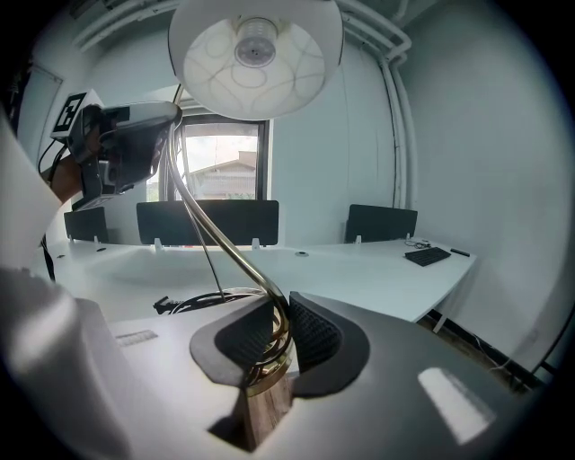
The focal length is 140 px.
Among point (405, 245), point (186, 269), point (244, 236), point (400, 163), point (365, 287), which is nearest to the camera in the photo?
point (365, 287)

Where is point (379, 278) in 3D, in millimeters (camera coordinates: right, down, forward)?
(340, 182, 422)

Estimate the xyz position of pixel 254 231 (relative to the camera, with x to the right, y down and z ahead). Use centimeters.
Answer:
(-16.0, 1.5, 66.6)

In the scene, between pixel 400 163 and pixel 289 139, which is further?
pixel 400 163

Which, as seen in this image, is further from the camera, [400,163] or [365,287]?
[400,163]

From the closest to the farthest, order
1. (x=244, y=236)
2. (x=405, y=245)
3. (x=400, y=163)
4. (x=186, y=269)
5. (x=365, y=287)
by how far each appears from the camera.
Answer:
(x=365, y=287) → (x=186, y=269) → (x=244, y=236) → (x=405, y=245) → (x=400, y=163)

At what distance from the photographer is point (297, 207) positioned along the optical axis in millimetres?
783

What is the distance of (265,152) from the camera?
89.4 cm

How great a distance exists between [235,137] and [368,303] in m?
1.212

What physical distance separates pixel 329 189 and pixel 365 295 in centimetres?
65.1

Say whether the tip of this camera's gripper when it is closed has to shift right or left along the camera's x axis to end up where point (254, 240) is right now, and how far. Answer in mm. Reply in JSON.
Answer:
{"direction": "left", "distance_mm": 154}

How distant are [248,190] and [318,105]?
2.526 ft

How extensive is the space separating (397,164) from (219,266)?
1.464 meters

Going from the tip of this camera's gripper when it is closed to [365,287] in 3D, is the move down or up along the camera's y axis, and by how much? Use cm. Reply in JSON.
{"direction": "down", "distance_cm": 13.6}

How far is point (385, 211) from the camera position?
0.818 m

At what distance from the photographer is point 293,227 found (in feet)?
2.625

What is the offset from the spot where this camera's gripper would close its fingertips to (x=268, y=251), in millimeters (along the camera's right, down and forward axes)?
(-85, 62, 563)

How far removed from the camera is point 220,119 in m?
0.780

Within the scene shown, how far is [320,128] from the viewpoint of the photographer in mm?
721

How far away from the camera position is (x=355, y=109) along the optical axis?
75.0 centimetres

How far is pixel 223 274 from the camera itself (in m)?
0.430

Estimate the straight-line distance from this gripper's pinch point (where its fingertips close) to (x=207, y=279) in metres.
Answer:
0.395

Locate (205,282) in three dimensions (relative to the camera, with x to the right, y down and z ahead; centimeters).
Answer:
(-25.6, 17.2, 37.3)

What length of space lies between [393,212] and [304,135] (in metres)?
0.812

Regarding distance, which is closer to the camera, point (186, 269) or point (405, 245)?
point (186, 269)

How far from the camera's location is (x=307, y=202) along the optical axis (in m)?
0.793

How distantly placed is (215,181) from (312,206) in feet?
2.356
